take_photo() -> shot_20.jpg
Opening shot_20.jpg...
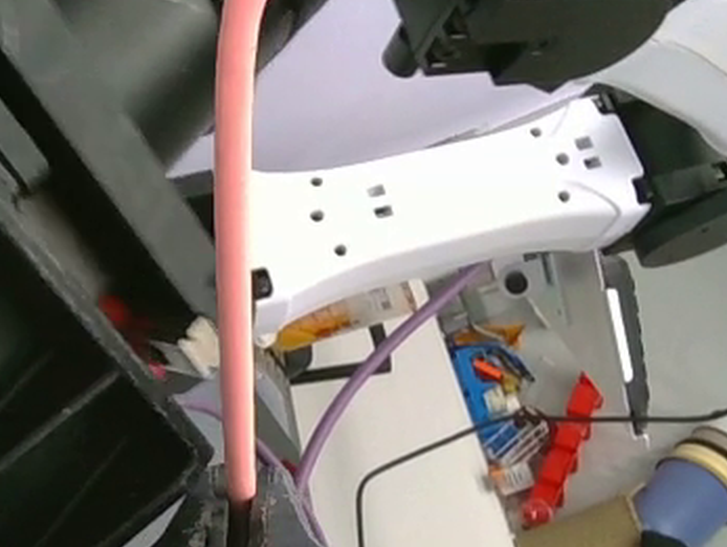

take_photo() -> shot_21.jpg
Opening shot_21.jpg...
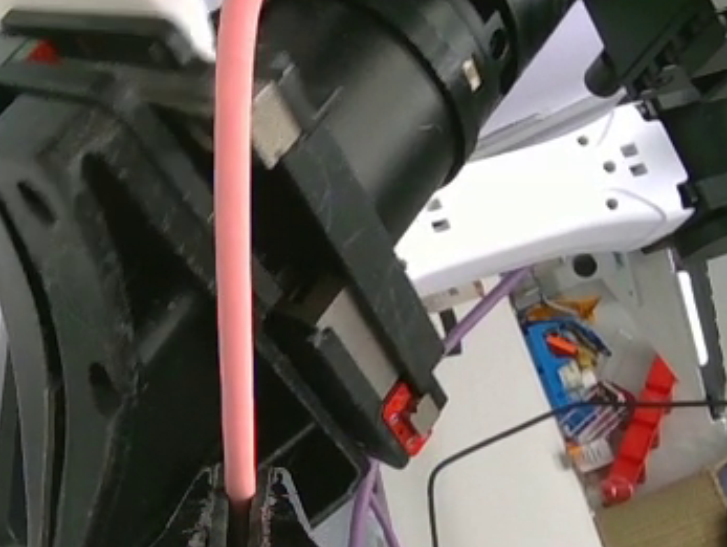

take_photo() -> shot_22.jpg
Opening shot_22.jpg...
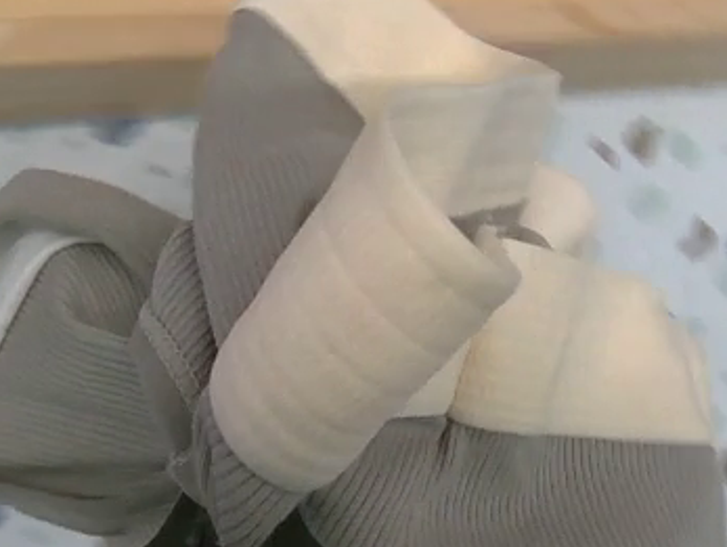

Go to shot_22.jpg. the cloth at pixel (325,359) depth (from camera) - 0.10 metres
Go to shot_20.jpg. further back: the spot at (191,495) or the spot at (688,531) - the spot at (688,531)
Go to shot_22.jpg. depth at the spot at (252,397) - 0.11 metres
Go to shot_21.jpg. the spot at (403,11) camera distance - 0.15 metres
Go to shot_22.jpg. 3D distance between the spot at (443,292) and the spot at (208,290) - 0.04 metres
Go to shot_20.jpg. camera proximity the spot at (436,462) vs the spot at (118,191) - the spot at (118,191)
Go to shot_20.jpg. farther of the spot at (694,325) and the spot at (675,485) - the spot at (694,325)
